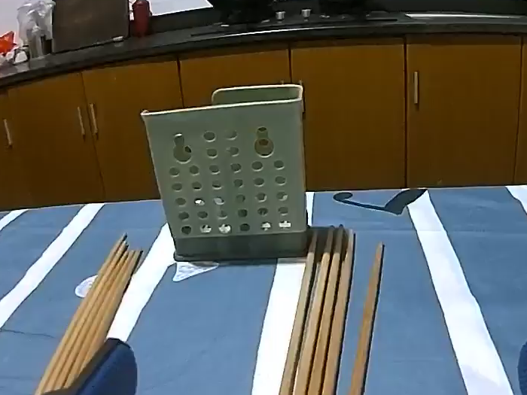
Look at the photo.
Input: Suppose the image is cut down the middle and the two halves trade places. Would the chopstick at pixel (347, 265) then sit in the right-hand half?
Output: No.
Input: Taking x to grow rightward, would the offset dx = x_object - x_centre for the chopstick at pixel (347, 265) be positive or negative?
Output: Positive.
